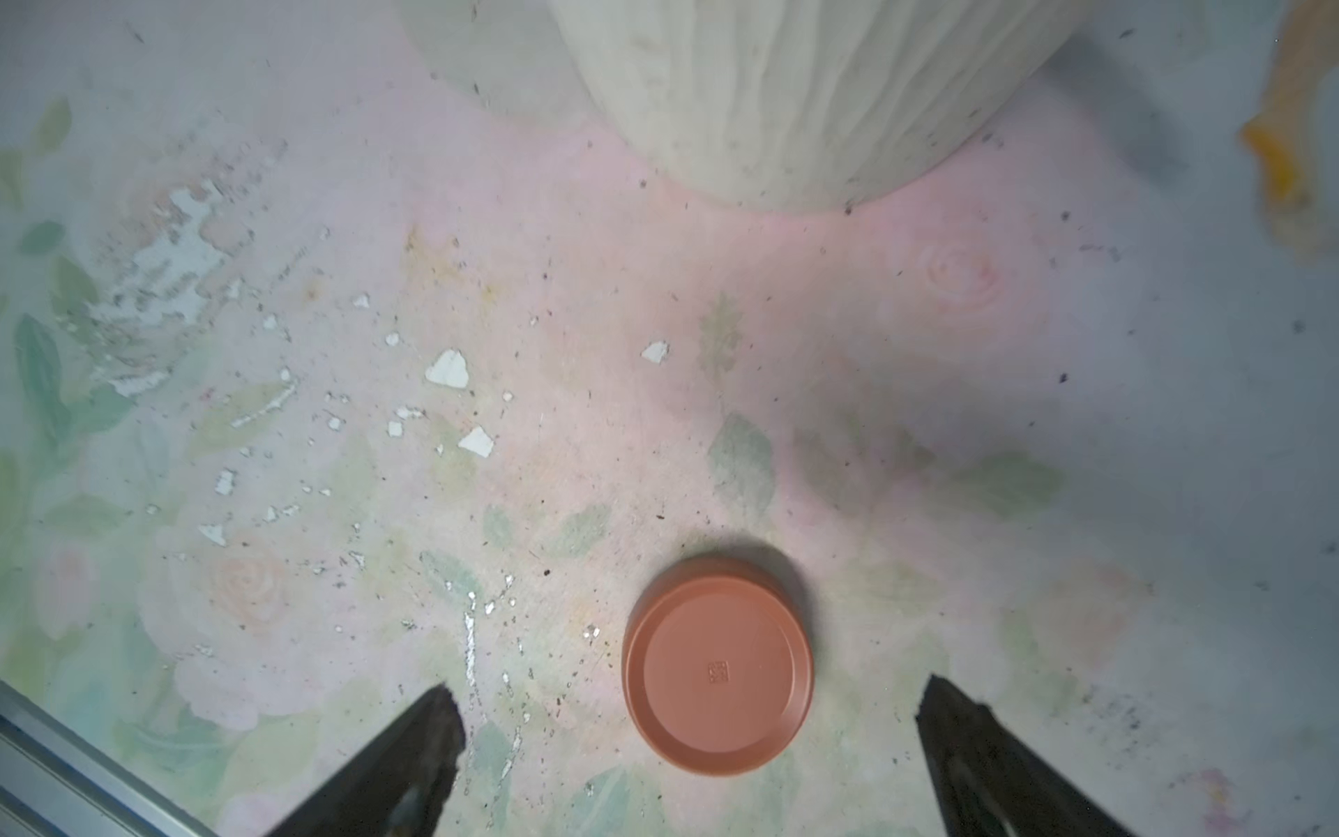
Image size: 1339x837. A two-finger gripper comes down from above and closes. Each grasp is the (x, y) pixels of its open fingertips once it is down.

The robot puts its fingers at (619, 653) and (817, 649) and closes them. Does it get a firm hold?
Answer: Yes

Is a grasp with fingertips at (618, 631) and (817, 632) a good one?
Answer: Yes

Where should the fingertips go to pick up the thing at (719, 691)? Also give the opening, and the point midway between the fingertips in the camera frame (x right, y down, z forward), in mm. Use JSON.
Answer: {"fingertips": [[619, 654], [817, 650]], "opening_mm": 90, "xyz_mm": [18, 93, 214]}

